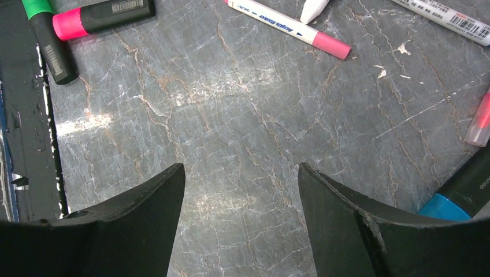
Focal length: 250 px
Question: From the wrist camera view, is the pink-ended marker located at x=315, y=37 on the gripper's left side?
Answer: No

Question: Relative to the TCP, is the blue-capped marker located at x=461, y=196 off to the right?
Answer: Yes

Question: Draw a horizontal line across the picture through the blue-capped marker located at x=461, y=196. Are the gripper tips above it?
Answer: Yes

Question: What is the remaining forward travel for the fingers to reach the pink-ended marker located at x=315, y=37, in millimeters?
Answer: Roughly 117 mm

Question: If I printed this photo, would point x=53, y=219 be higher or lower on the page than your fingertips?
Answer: Lower

